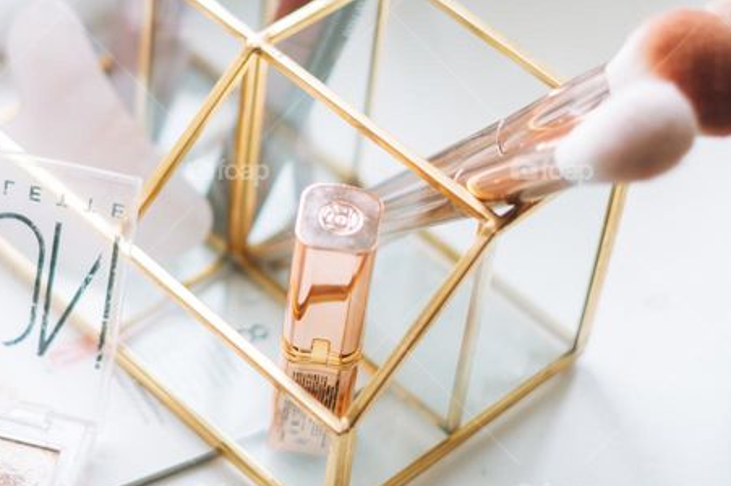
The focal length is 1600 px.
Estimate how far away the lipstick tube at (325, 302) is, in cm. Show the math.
Endpoints: (342, 184), (308, 454)
True size ~ 9.9 cm
Apparent size = sqrt((342 - 308)**2 + (454 - 184)**2) = 272 px
Distance from the camera = focal length * true size / apparent size = 1600 * 9.9 / 272 = 58.2 cm
